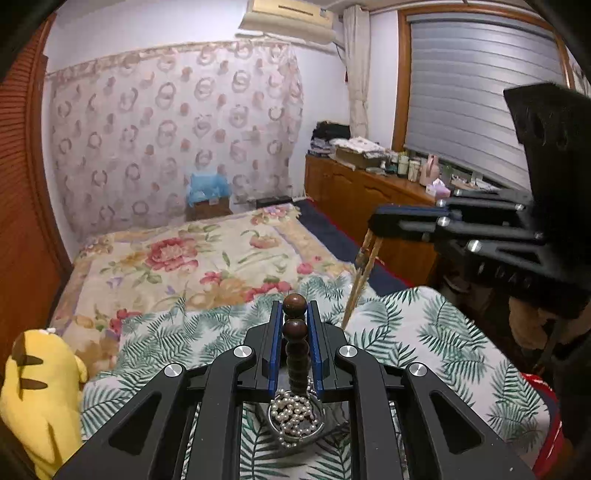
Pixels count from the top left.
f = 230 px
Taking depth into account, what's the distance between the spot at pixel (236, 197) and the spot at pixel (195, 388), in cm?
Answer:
207.6cm
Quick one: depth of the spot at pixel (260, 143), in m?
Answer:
1.851m
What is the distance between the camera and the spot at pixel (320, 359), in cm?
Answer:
7.8cm
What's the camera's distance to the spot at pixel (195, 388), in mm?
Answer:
61mm
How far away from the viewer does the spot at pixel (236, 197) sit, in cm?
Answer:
200.2cm
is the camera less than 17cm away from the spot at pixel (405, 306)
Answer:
no
